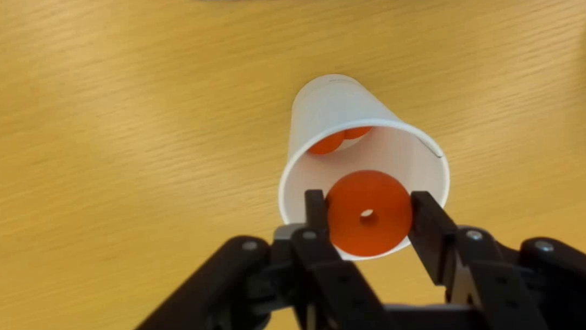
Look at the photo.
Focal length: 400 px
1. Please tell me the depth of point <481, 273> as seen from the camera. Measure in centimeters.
around 10 centimeters
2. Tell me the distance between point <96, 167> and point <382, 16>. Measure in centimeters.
around 24 centimeters
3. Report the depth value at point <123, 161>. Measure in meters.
around 0.31 meters
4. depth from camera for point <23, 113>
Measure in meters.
around 0.28 meters
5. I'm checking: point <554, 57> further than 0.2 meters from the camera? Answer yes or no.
yes
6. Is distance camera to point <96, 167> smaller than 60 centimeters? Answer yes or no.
yes
